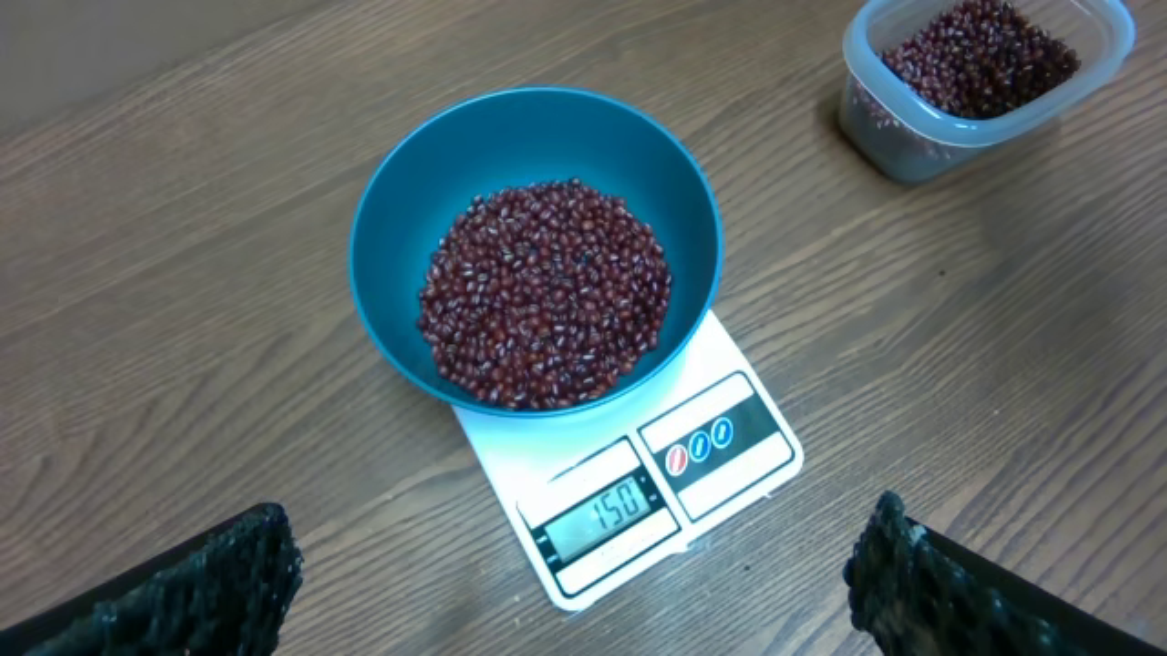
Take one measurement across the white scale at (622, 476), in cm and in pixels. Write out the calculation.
True size ≈ 15.2 cm
Opposite edges: (507, 515), (763, 387)
Size in pixels = √((763 - 507)² + (515 - 387)²) = 286 px
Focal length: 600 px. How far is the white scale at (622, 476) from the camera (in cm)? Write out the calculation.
Depth = focal length × true size / size in pixels = 600 × 15.2 / 286 = 31.9 cm
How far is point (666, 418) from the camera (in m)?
0.317
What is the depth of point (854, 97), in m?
0.368
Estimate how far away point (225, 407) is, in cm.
34.4
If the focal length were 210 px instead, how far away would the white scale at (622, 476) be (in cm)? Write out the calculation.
Depth = focal length × true size / size in pixels = 210 × 15.2 / 286 = 11.2 cm
